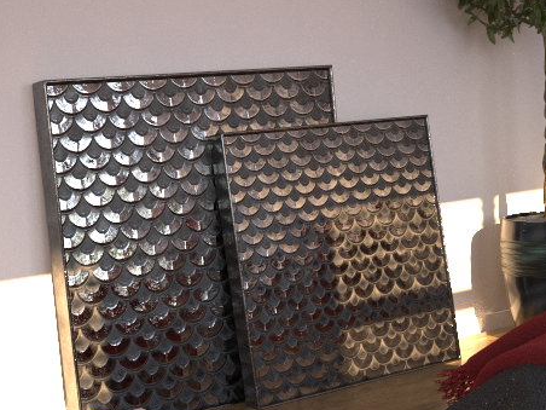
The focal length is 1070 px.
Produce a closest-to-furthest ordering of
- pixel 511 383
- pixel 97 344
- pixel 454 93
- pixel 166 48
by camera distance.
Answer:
pixel 511 383
pixel 97 344
pixel 166 48
pixel 454 93

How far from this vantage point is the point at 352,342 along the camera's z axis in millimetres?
4185

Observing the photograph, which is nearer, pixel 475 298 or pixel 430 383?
pixel 430 383

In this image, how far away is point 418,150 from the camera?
176 inches

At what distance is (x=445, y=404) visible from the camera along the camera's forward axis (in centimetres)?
386

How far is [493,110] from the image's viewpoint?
4965mm

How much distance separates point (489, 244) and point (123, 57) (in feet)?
6.67

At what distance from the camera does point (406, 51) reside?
183 inches

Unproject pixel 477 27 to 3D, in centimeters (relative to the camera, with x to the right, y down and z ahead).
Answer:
(91, -79, 489)

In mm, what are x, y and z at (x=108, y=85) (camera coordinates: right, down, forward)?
(-579, -420, 3735)

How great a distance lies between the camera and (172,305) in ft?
12.7

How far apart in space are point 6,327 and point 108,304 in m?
0.36

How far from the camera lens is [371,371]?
4229 millimetres

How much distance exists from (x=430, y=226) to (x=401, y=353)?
543 millimetres

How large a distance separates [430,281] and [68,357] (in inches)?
62.2

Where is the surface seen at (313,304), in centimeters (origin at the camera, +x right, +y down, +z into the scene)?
(15, 38, 410)

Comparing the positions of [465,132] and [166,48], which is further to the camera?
[465,132]

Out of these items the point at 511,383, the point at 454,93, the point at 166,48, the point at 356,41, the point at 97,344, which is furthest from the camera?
the point at 454,93

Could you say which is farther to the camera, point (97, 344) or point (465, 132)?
point (465, 132)

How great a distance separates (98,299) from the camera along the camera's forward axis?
370 cm

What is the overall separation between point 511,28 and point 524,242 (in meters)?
0.91

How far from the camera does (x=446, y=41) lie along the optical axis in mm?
4780

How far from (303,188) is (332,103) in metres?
0.40
